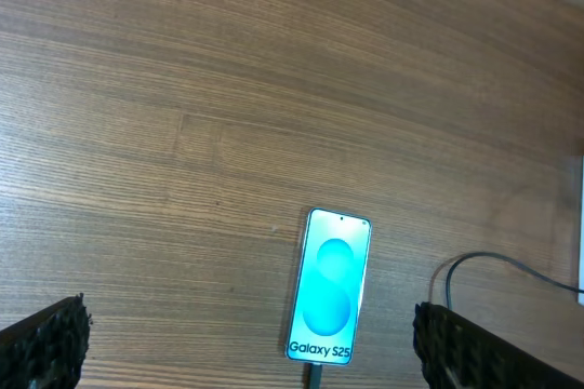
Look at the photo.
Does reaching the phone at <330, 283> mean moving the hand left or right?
right
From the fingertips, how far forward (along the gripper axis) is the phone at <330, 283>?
20.0 cm
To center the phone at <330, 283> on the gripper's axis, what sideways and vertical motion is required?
7.0 cm to the right, 15.6 cm down
